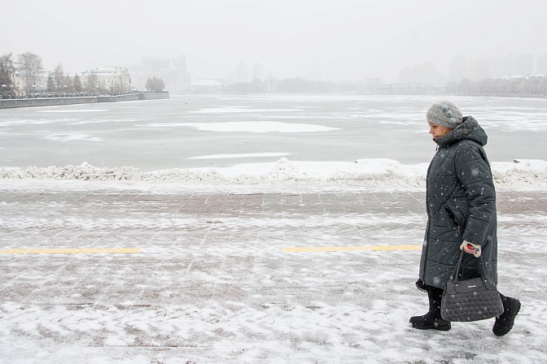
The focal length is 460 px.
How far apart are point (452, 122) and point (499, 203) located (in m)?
4.93

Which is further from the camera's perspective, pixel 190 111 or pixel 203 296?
pixel 190 111

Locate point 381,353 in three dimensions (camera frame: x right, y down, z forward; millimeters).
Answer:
(749, 1195, 3184)

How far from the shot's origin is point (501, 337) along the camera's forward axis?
336 cm

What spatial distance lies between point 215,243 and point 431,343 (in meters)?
2.86

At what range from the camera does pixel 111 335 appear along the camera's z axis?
343 cm

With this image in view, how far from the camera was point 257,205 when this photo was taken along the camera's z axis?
7230 millimetres

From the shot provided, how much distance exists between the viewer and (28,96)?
69.8 m

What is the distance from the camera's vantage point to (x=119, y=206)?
7207 millimetres

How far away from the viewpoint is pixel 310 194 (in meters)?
8.00

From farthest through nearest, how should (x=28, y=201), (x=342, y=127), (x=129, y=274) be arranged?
(x=342, y=127) > (x=28, y=201) > (x=129, y=274)

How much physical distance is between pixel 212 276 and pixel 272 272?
1.93 ft

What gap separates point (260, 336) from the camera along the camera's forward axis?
340cm

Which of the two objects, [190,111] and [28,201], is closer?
[28,201]

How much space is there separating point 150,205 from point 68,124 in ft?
81.3

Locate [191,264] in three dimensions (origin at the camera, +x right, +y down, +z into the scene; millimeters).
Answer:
(-854, 863, 4789)

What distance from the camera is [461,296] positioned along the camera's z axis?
2.92 m

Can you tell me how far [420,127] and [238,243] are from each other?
21.6 m

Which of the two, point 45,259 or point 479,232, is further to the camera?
point 45,259

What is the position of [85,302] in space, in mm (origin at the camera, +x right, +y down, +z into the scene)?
(-1621, 1040, 3945)

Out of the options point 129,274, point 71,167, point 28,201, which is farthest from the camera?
point 71,167

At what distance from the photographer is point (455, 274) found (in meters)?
3.00

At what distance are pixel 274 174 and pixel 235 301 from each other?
19.2ft
